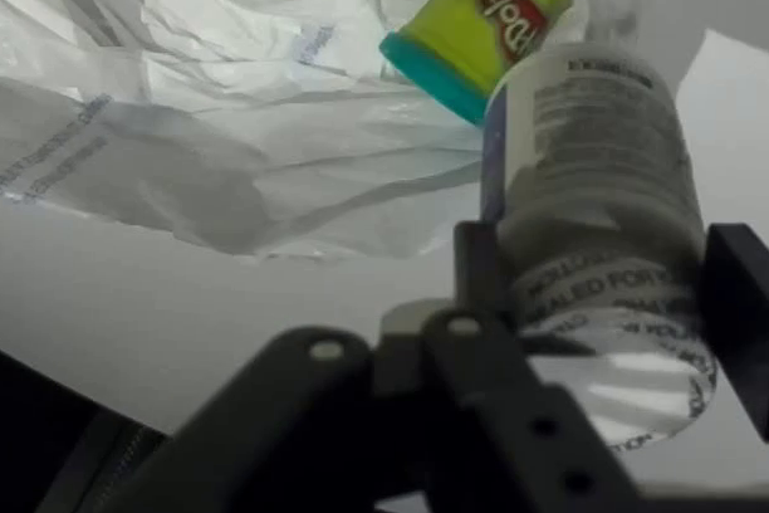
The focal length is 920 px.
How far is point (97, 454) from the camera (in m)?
0.883
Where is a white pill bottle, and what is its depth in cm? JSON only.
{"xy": [588, 191], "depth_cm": 17.1}
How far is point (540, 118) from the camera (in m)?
0.192
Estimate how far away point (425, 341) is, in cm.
12.3
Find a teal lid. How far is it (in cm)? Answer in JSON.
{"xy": [426, 69], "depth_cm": 29.9}
